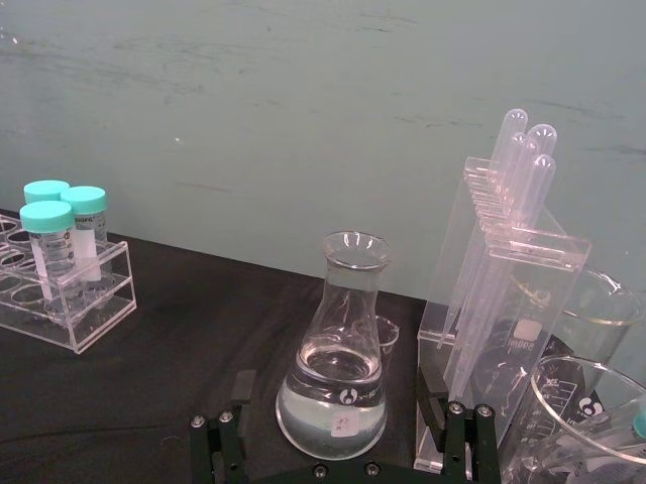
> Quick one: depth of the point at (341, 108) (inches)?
Approximately 26.0 inches
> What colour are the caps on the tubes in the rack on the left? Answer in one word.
Turquoise
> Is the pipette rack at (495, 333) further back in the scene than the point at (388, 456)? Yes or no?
No
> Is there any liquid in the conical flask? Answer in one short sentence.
Yes, the flask is partly filled with a clear liquid.
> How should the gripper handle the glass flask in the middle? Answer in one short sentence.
Grip it gently and keep it upright so the glass doesn't break and nothing spills.
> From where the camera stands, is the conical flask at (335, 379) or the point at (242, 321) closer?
The conical flask at (335, 379)
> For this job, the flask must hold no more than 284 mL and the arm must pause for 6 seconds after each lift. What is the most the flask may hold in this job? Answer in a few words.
284 mL
